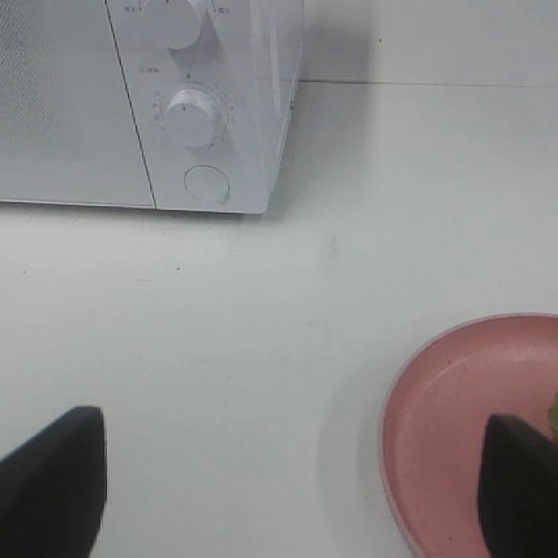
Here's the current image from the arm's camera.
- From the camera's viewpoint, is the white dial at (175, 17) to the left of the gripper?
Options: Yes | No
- Yes
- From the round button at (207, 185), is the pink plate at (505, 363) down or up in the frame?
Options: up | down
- down
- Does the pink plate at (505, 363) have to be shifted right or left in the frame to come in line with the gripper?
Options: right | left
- left
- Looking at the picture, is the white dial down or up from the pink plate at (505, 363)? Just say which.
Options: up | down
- up
